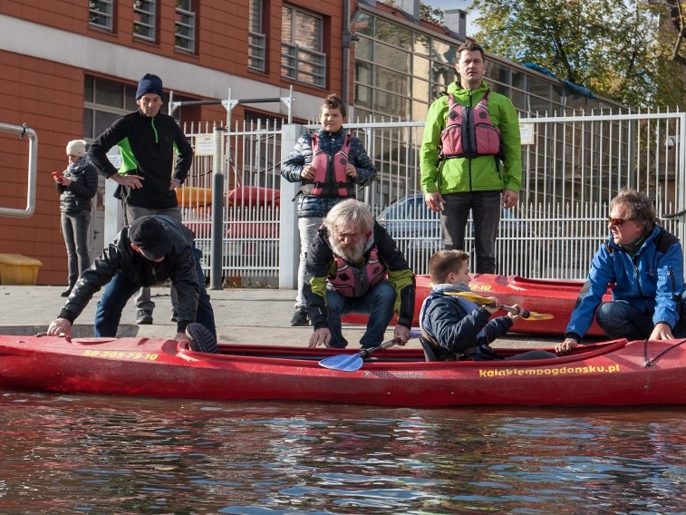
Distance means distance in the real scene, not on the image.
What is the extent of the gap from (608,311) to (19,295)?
344 inches

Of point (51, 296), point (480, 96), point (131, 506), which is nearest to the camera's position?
point (131, 506)

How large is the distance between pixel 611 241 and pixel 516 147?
197 cm

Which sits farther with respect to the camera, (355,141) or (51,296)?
(51,296)

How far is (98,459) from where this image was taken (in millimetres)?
5372

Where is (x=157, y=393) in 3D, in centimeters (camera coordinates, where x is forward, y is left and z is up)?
(785, 113, -83)

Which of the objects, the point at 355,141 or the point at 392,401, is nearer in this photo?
the point at 392,401

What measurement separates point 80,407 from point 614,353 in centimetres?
310

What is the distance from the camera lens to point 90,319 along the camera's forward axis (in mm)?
11409

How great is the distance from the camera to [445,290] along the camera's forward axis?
7.50m

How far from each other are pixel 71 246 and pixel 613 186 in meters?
6.03

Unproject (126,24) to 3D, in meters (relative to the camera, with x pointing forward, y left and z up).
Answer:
(23.99, 4.04, 4.33)

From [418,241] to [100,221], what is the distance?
9.41m

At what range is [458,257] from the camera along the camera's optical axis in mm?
7565

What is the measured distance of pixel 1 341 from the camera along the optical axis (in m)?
8.21

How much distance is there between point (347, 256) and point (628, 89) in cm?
3178

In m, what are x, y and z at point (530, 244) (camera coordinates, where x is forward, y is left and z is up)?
(14.65, -2.14, 0.15)

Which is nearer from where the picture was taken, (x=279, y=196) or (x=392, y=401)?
(x=392, y=401)

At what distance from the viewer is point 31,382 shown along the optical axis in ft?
26.6

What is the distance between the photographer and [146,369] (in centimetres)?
786

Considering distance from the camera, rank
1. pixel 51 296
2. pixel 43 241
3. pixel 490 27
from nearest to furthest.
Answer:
pixel 51 296 → pixel 43 241 → pixel 490 27

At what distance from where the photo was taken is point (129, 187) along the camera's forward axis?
31.8ft

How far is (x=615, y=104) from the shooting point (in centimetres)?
3547
